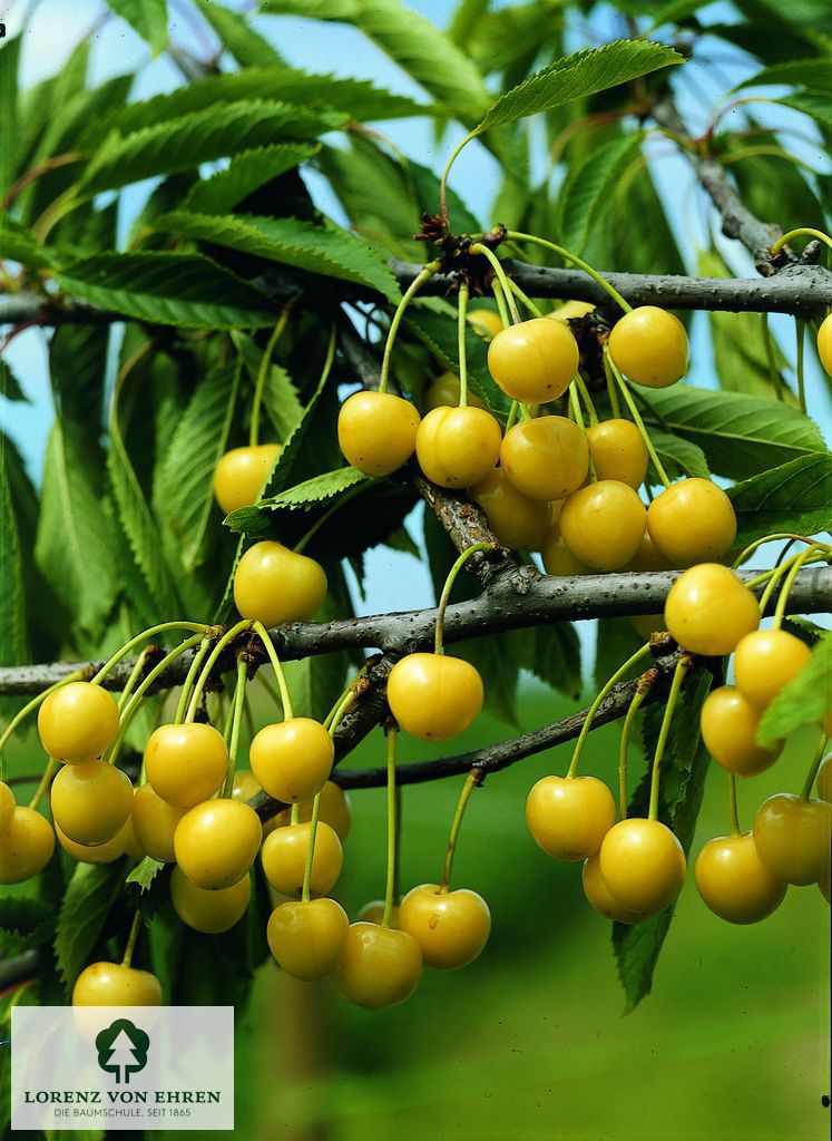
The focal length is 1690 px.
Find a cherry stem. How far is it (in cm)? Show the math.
Pixel: (390, 826)
Edge pixels: (385, 927), (393, 728)
Span in the image = sqrt((393 - 385)**2 + (927 - 728)**2) = 199 px
Actual span ~ 4.7 cm
Depth = focal length * actual span / span in the image = 1690 * 4.7 / 199 = 39.9 cm
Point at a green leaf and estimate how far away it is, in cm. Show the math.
Pixel: (678, 818)
Edge pixels: (630, 1010), (702, 671)
Span in the image = sqrt((702 - 630)**2 + (1010 - 671)**2) = 347 px
Actual span ~ 8.2 cm
Depth = focal length * actual span / span in the image = 1690 * 8.2 / 347 = 39.9 cm
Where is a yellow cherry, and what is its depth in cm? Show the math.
Pixel: (433, 695)
Edge pixels: (387, 685), (481, 704)
Span in the image = sqrt((481 - 387)**2 + (704 - 685)**2) = 96 px
Actual span ~ 2.0 cm
Depth = focal length * actual span / span in the image = 1690 * 2.0 / 96 = 35.2 cm
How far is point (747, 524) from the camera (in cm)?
38.3
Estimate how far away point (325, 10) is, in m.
0.527
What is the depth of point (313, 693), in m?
0.468
